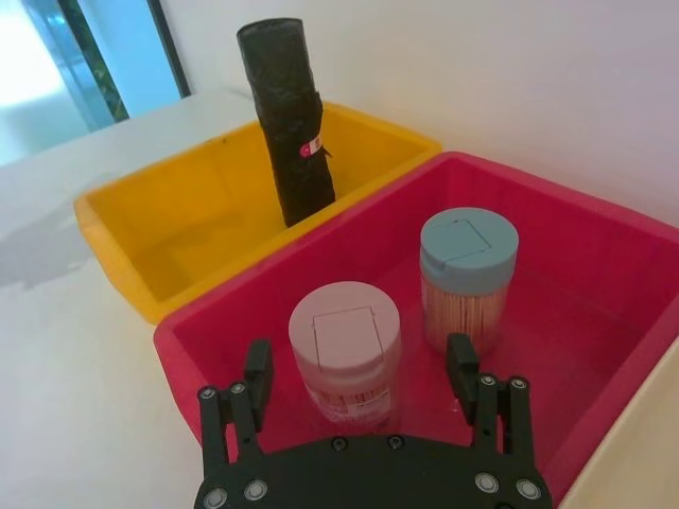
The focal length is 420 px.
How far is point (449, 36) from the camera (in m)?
0.332
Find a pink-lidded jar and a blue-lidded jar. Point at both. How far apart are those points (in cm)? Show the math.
Pink-lidded jar: at (346, 349), depth ≈ 17.4 cm
Blue-lidded jar: at (468, 277), depth ≈ 20.5 cm
Offset in the image plane ≈ 6.7 cm
Depth offset = 20.5 - 17.4 = 3.1 cm
Distance = √(offset in the image plane² + depth offset²) = √(6.7² + 3.1²) = 7.4 cm
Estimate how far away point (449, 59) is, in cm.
34.4
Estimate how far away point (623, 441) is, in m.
0.201
